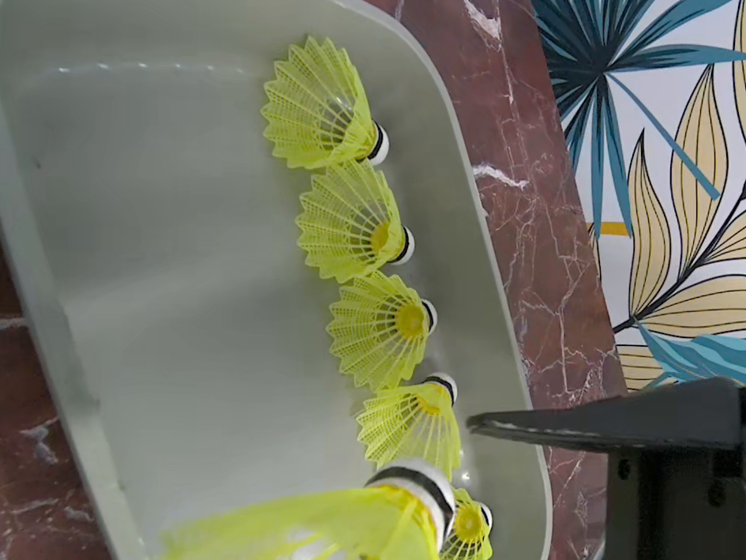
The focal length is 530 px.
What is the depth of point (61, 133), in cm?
22.0
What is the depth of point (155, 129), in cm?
25.1
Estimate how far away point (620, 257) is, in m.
0.706
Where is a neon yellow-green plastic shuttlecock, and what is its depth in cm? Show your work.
Location: (320, 127)
Edges: (288, 53), (338, 163)
Size in pixels = sqrt((338 - 288)^2 + (163 - 53)^2) = 121 px
Actual size ≈ 6.5 cm
Depth = focal length * actual size / size in pixels = 530 * 6.5 / 121 = 28.5 cm
